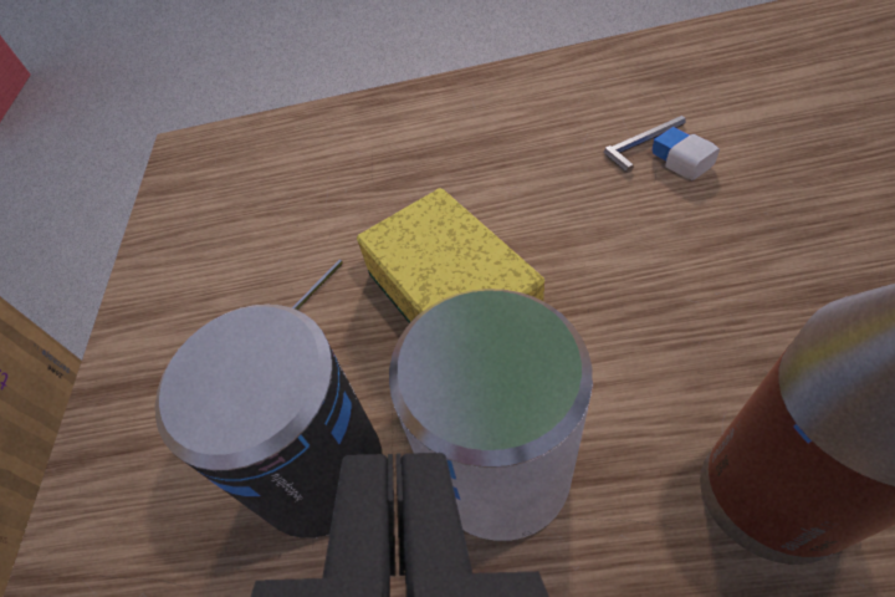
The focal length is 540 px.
Q: how much do i slide the jaws over and up or down so they're lined up on the bottle at (827, 434)
[inches] Number only. Use signs: + is right and down.
A: [5.1, -0.4]
Q: Looking through the gripper camera, what's the vertical distance between the gripper's aim line and the sponge at (440, 256) in inches? Number only. Count down as positive.
A: -1.8
Q: The can at (496, 404), left or right of the fingertips, and how much in inches? Number only. Positive means right.
A: 1.4
Q: teleop check: sideways distance from claw to the hex key at (638, 141) in inches? Number only. Count right as positive.
A: 7.3
